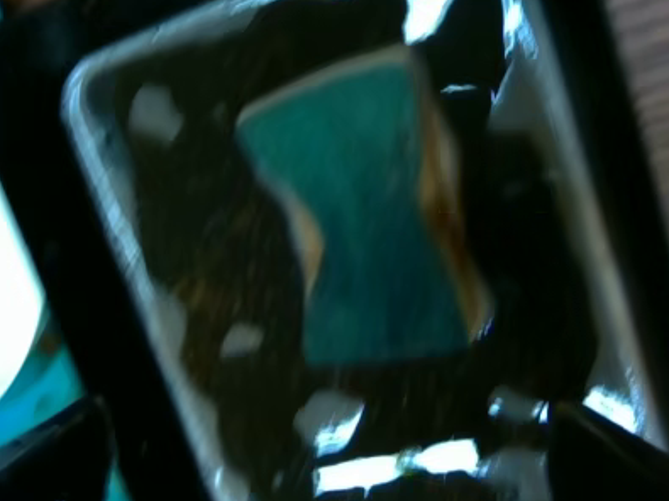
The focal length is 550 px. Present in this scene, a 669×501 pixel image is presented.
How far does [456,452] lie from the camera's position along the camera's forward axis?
0.209 metres

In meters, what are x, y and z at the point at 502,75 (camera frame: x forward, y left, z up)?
(0.176, -0.054, 0.057)

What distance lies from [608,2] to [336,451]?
184 millimetres

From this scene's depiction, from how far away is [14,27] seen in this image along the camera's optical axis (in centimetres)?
16.4

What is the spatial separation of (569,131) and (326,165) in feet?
0.261

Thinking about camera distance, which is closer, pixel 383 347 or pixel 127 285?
pixel 383 347

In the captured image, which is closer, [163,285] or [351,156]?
[351,156]

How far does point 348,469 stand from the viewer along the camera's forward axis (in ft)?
0.719

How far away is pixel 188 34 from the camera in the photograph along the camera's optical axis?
0.192 metres

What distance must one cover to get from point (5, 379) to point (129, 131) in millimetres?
110

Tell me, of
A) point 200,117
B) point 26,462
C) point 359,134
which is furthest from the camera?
point 200,117

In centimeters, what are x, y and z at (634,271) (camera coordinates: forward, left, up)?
(18.0, -9.8, -0.7)

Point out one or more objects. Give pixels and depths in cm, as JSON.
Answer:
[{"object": "sponge", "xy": [366, 214], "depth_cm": 17.0}, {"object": "black tray", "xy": [19, 110], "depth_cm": 18.6}]

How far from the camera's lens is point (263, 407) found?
0.220 meters

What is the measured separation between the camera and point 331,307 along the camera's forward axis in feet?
0.584

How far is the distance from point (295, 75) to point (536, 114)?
0.267ft

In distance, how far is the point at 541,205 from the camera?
0.183 metres

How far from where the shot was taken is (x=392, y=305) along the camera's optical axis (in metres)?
0.174
